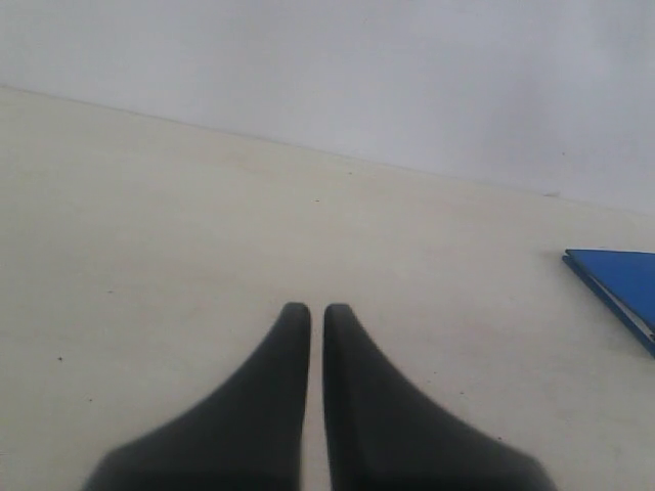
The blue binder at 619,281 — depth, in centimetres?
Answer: The camera is 51.6 cm from the blue binder at 619,281.
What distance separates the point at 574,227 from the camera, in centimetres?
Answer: That's 62.8 cm.
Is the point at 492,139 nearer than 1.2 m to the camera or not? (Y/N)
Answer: Y
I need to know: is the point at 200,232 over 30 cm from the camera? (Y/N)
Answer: Y
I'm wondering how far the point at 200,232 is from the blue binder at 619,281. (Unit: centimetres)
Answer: I'd say 41.9 cm.
